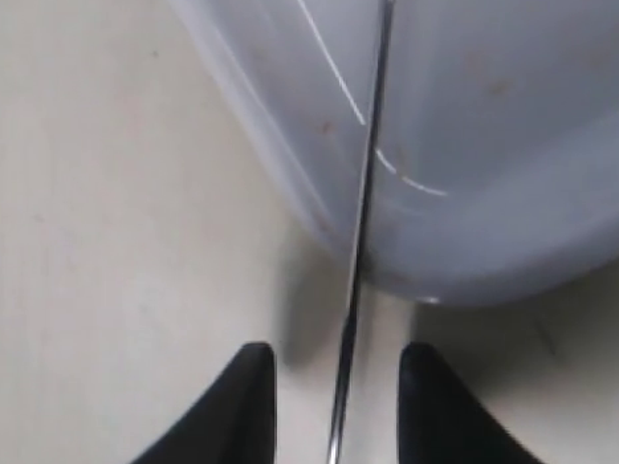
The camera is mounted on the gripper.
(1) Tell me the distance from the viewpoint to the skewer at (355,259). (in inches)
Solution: 4.5
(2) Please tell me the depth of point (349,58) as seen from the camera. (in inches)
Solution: 4.5
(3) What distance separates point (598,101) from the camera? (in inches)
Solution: 4.0
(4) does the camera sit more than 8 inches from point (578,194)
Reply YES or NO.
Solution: NO
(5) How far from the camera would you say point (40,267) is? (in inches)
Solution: 5.8
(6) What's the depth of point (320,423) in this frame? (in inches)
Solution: 5.2
